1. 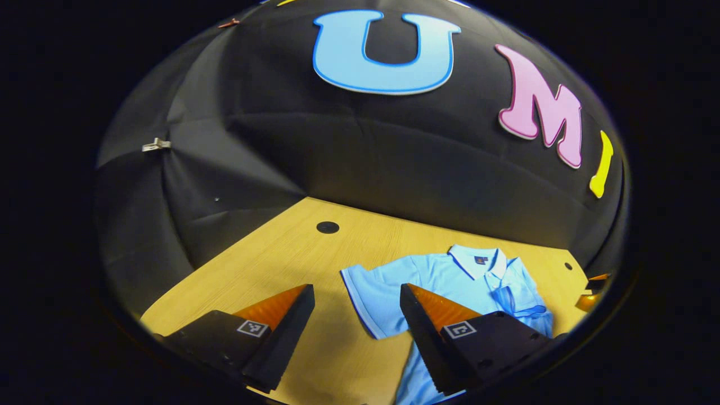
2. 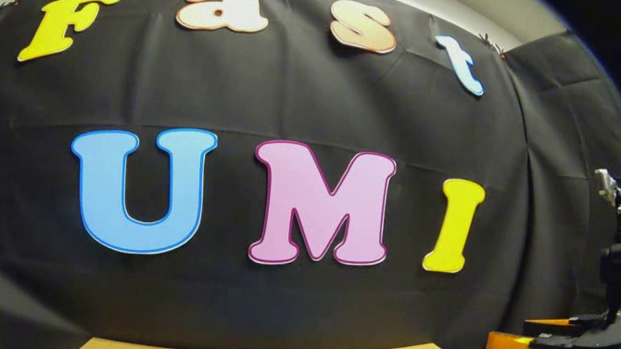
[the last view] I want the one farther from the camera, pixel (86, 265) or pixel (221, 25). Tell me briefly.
Pixel (221, 25) is the farther one.
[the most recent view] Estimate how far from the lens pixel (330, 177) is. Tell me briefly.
About 699 mm from the camera.
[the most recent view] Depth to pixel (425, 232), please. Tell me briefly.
769 mm.
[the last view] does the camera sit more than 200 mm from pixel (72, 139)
Yes
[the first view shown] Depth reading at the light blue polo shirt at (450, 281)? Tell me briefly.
The light blue polo shirt at (450, 281) sits about 288 mm away.
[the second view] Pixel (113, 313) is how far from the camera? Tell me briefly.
It's 542 mm away.
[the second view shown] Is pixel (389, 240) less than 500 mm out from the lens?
No
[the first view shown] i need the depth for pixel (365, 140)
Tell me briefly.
The depth is 362 mm.
